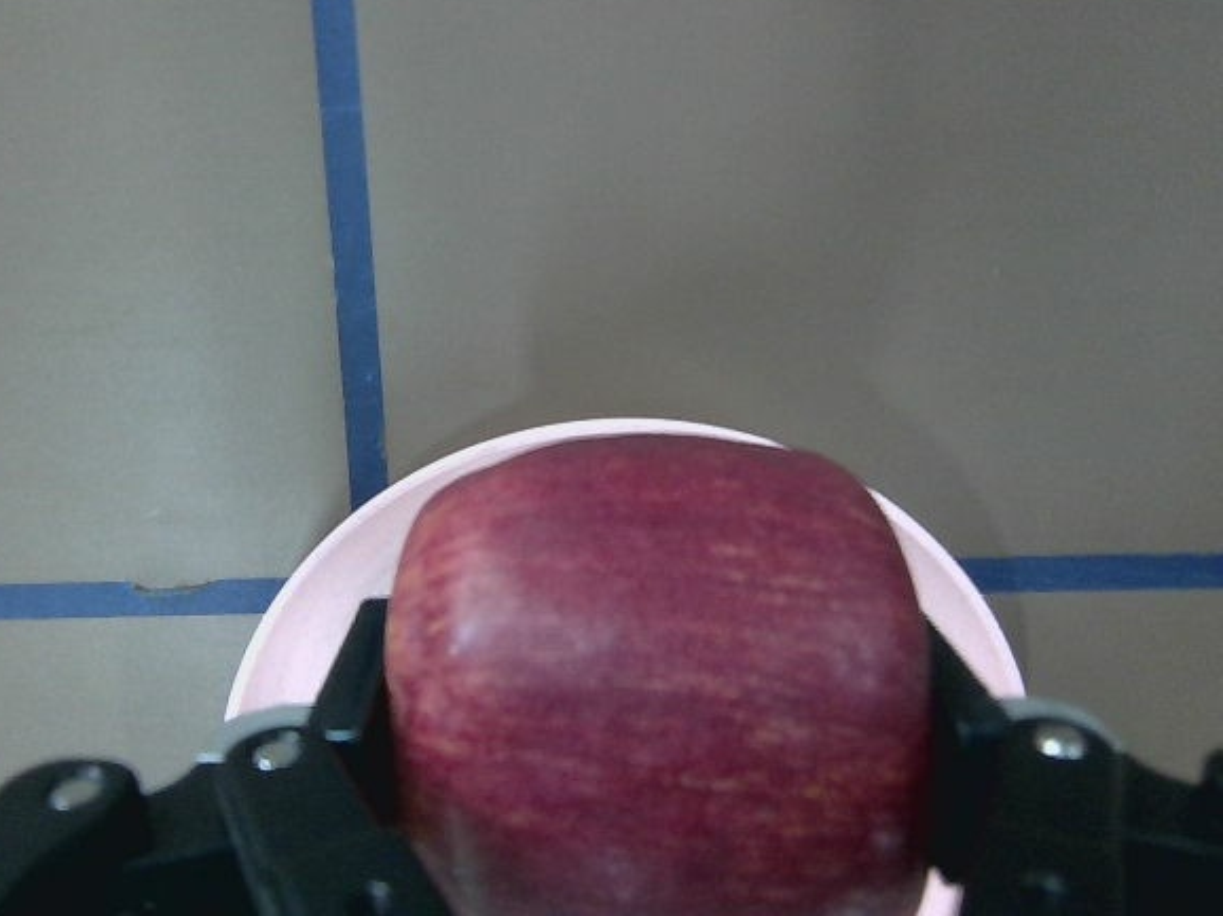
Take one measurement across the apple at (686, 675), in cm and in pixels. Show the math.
Actual size ≈ 6.5 cm
Endpoints: (388, 675), (927, 675)
Size in the image = 927 - 388 = 539 px
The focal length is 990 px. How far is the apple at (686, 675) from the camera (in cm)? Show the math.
Depth = focal length · actual size / size in the image = 990 · 6.5 / 539 = 11.9 cm
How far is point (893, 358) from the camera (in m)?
0.247
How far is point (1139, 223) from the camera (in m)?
0.239
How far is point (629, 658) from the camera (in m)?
0.114
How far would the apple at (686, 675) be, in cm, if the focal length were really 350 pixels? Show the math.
Depth = focal length · actual size / size in the image = 350 · 6.5 / 539 = 4.2 cm
